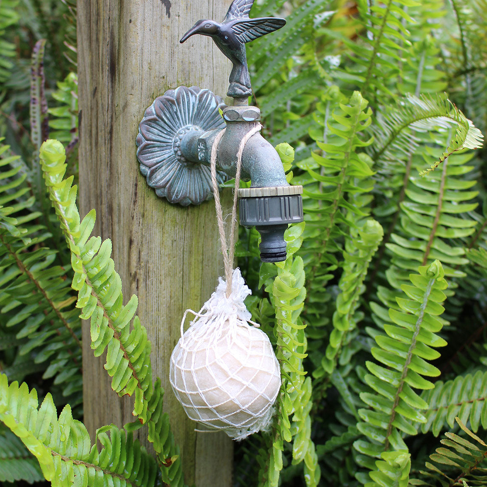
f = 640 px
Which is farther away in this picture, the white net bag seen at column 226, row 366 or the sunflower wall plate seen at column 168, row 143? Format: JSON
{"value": "sunflower wall plate"}

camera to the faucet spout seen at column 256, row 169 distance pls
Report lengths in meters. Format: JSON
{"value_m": 0.366}

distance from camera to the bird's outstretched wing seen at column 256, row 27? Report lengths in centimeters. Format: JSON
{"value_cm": 38.2}

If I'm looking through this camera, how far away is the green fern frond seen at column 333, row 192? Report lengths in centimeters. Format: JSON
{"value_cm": 45.6}

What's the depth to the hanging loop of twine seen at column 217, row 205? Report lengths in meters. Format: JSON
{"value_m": 0.373}

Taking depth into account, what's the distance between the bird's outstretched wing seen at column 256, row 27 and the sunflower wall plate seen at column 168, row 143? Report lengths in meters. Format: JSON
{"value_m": 0.091}

